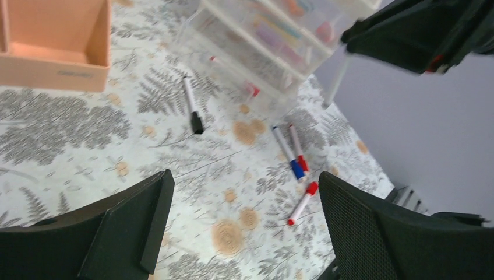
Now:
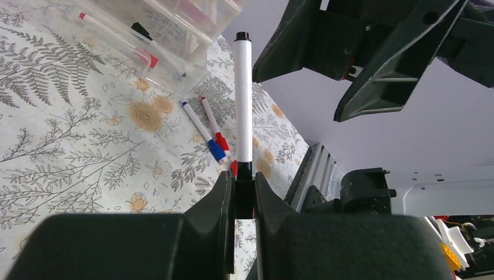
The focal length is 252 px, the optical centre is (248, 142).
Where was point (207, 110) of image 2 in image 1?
[294, 136]
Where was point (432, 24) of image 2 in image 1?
moved
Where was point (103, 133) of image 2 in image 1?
[214, 140]
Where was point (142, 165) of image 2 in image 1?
[237, 168]
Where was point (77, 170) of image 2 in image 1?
[195, 162]
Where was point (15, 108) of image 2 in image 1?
[167, 116]
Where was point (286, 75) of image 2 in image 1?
[374, 114]
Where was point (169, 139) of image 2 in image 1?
[259, 153]
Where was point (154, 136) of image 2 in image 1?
[248, 149]
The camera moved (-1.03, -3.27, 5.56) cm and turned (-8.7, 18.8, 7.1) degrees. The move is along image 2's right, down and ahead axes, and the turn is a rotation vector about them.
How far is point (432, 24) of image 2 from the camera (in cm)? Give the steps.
Same point in image 1: it moved, so can't triangulate
Depth by eye ≈ 14.6 cm
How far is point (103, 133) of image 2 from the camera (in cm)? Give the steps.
Same point in image 1: (214, 140)
Lens distortion: small
Corrected for the turn = (214, 140) rotated by (8.7, -18.8, -7.1) degrees = (119, 109)
Parallax in y = 109 − 133 = -24 px
Pixels from centre = 109 − 142 = -33 px
Depth = (focal length × move down − pixels from centre × move ahead) / parallax = (252 × (-3.27) − (-33) × 5.56) / (-24) = (-824.04 − (-183.48)) / (-24) = -640.56 / (-24) = 26.7 cm
